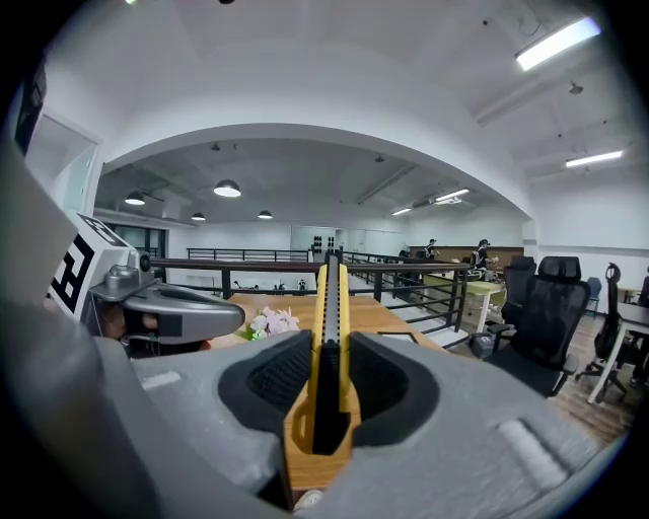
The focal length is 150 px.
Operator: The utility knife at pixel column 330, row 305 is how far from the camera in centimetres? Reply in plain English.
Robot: The utility knife at pixel column 330, row 305 is at a depth of 12 cm.
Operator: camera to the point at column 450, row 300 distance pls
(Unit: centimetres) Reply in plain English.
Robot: Seen from the camera, the point at column 450, row 300 lies at a depth of 154 cm.
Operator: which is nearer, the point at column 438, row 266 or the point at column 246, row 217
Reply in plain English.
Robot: Of the point at column 438, row 266 and the point at column 246, row 217, the one in front from the camera's view is the point at column 438, row 266.
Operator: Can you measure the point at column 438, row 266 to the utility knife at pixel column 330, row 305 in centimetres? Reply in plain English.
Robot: The distance from the point at column 438, row 266 to the utility knife at pixel column 330, row 305 is 178 cm.
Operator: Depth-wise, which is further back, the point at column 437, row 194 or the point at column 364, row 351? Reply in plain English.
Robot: Of the point at column 437, row 194 and the point at column 364, row 351, the camera is farther from the point at column 437, row 194.
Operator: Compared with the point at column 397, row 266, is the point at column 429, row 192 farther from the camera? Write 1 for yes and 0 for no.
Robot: 1
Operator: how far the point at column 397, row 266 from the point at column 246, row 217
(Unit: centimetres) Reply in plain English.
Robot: The segment joining the point at column 397, row 266 and the point at column 246, row 217 has a length of 627 cm.
